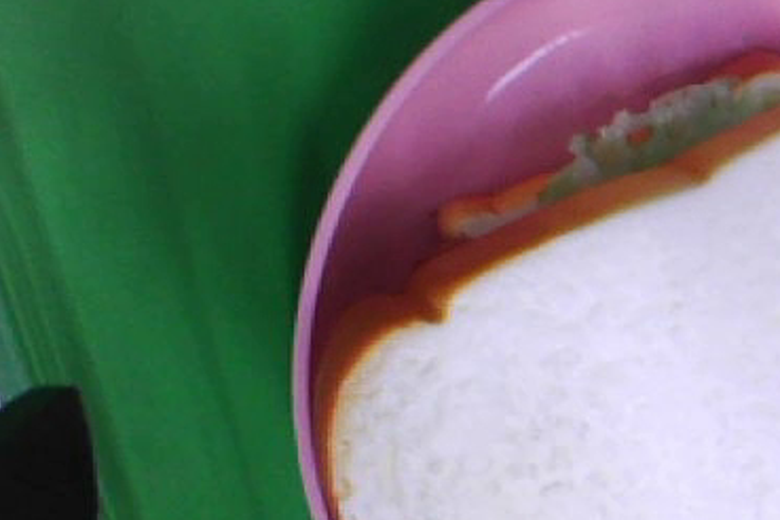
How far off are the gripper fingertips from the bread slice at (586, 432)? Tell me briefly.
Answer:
10.6 cm away.
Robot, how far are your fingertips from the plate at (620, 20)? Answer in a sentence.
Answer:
It measures 15.3 cm.
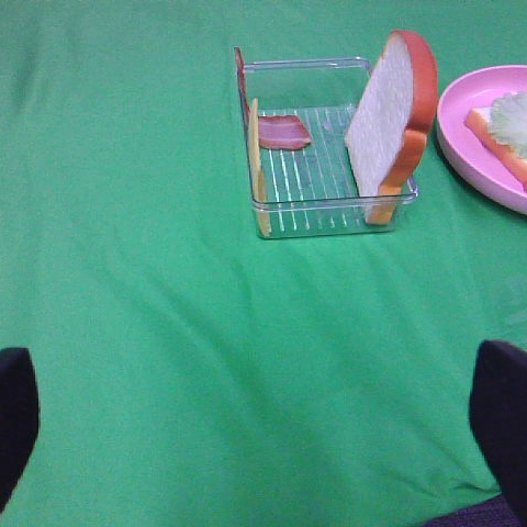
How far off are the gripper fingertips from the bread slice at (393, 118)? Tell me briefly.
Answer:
33.9 cm away.
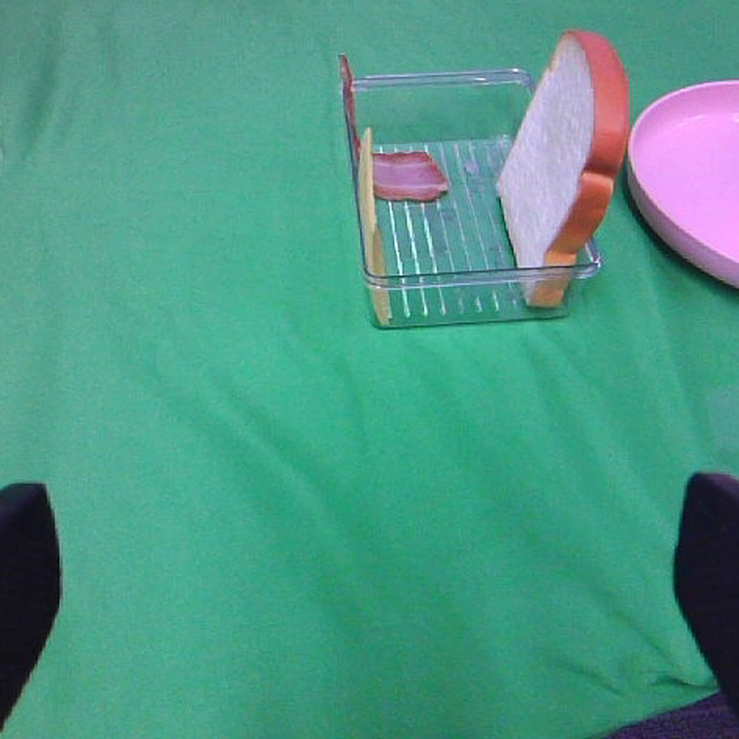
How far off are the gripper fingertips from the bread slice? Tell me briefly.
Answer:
33.9 cm away.
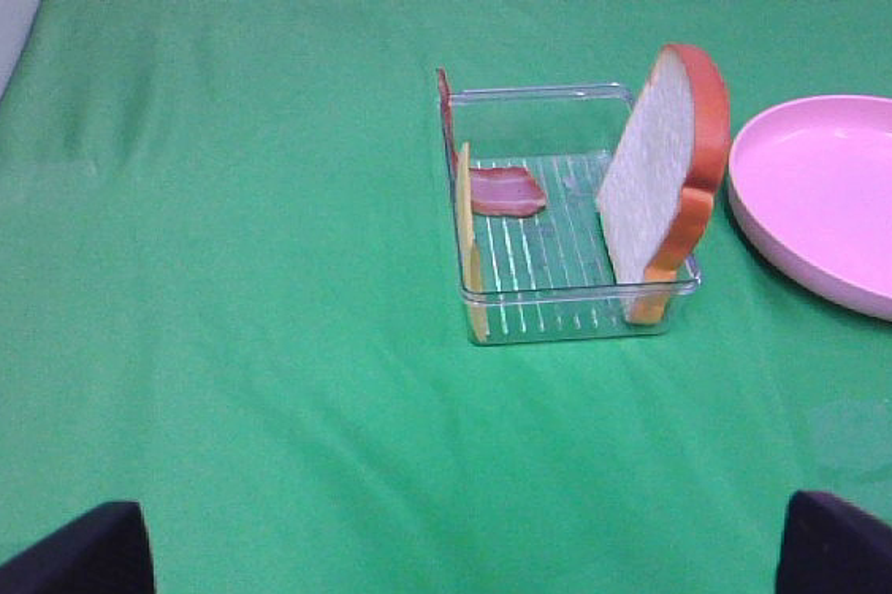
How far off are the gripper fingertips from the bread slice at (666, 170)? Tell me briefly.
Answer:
33.9 cm away.
